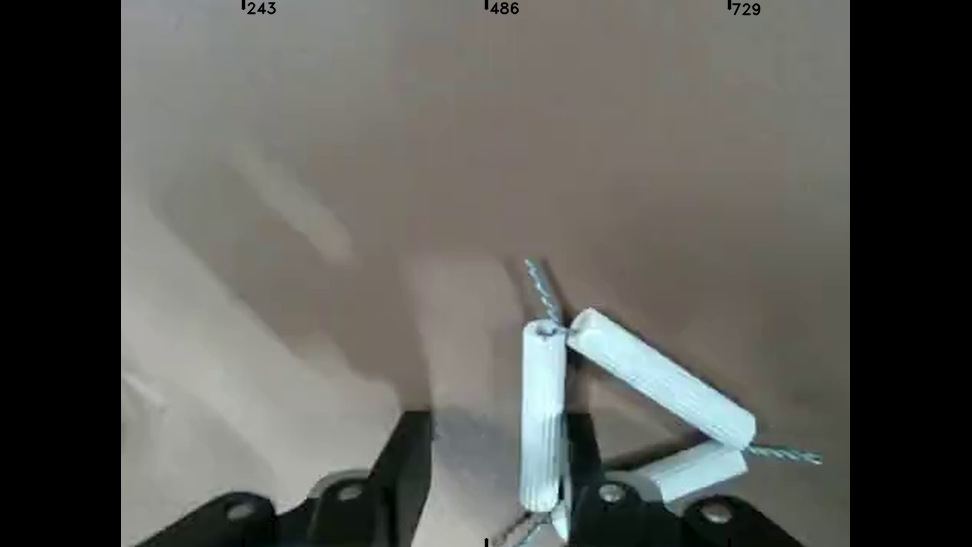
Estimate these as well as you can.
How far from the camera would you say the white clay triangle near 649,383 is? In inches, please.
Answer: Approximately 5.8in.
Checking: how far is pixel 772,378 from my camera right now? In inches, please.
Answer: Depth: 6.1in.
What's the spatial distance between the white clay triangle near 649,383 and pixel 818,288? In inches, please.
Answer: Approximately 1.9in.
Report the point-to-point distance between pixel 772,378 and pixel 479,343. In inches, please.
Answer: They're about 3.1in apart.
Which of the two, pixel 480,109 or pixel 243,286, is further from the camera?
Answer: Pixel 243,286, by depth.
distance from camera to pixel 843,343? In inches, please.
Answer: About 5.9in from the camera.
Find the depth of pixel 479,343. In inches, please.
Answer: Looks like 6.1in.
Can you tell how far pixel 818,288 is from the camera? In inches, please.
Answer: Around 5.6in.
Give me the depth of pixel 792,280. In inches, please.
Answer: Somewhere near 5.6in.
